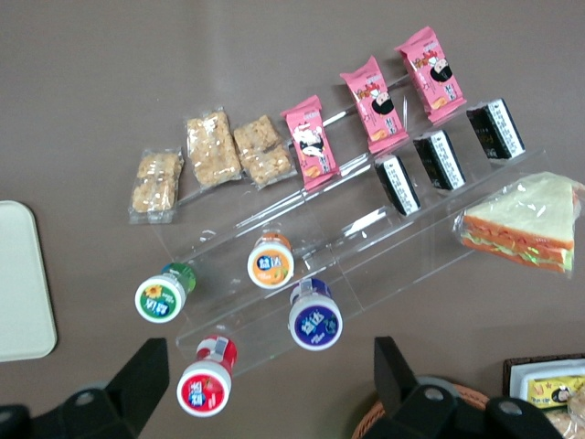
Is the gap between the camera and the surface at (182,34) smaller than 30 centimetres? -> no
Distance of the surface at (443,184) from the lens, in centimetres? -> Estimated at 44.9 centimetres.
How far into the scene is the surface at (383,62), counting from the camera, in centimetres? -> Estimated at 54.9 centimetres.
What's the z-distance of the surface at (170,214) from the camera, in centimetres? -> Looks like 53.1 centimetres.
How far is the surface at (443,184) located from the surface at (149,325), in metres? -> Just about 0.516 metres.
